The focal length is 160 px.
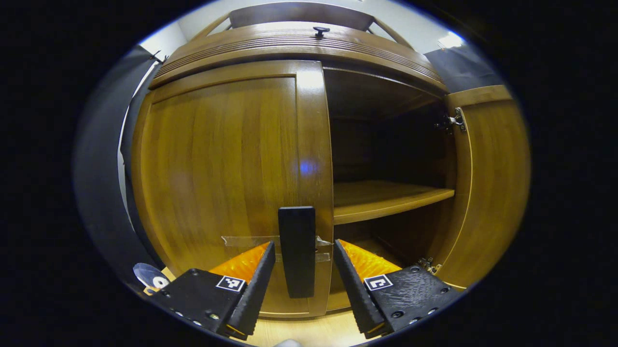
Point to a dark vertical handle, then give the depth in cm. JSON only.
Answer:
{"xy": [297, 250], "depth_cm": 11.9}

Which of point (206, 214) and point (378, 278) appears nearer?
point (378, 278)

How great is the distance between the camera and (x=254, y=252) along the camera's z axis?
0.376 ft

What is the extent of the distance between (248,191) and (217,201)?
0.119 feet

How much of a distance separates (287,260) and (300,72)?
0.215m

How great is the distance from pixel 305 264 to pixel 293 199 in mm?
71

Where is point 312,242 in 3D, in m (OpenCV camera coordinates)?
(0.005, 0.063, 0.120)

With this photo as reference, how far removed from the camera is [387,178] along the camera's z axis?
16.73 inches

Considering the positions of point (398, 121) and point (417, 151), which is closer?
point (417, 151)

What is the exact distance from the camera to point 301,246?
0.391ft

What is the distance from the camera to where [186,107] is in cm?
11.5

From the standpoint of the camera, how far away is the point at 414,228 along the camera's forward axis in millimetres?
301

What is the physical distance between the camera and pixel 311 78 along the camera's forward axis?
0.440 feet

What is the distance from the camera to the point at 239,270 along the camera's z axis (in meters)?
0.083

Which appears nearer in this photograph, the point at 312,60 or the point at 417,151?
the point at 312,60

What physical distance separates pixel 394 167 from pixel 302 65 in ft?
1.251

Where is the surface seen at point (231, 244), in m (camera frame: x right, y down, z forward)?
(-0.080, 0.082, 0.136)

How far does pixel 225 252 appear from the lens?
13.6 centimetres
